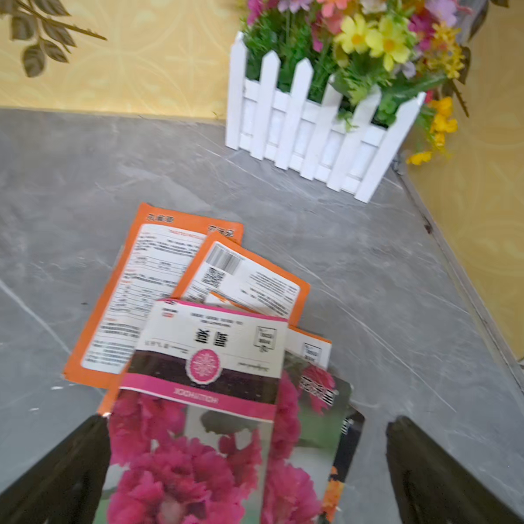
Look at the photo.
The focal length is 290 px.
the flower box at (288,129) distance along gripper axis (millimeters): 313
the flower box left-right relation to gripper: right
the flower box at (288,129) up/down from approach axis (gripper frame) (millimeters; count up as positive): 64
